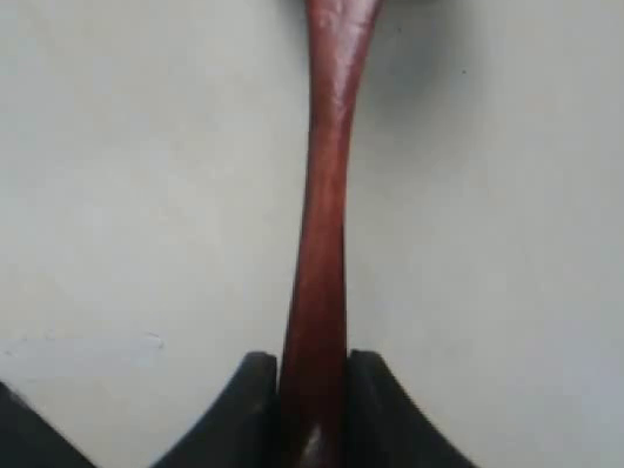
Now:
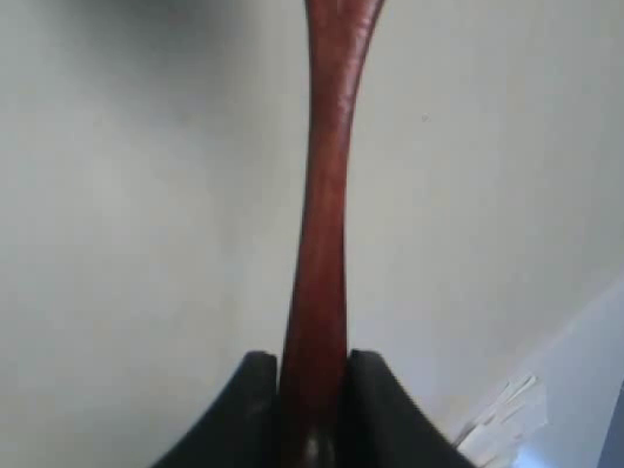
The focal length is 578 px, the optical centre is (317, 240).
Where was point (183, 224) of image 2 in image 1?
[428, 271]
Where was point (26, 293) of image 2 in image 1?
hidden
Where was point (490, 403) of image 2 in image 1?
out of view
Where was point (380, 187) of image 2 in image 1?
[621, 228]
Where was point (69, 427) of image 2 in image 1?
hidden
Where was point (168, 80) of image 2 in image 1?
[415, 150]
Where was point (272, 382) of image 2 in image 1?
on the gripper
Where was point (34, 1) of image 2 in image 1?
hidden
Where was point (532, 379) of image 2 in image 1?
out of view
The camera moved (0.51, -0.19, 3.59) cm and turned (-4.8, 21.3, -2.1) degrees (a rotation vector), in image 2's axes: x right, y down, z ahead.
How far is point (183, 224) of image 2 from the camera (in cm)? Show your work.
In image 1: (428, 271)
Lens distortion: small
With the camera's turn undone = (428, 271) rotated by (4.8, -21.3, 2.1) degrees = (210, 222)
Parallax in x = 210 - 183 = 27 px
Pixels from centre = 210 - 317 = -107 px
Depth = (focal length · move right - pixels from centre · move ahead) / parallax = (578 · 0.51 - (-107) · 3.59) / 27 = (294.78 - (-384.13)) / 27 = 678.91 / 27 = 25.1 cm
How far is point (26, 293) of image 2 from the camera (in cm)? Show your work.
In image 1: hidden, so can't triangulate
Estimated depth ≈ 22.6 cm
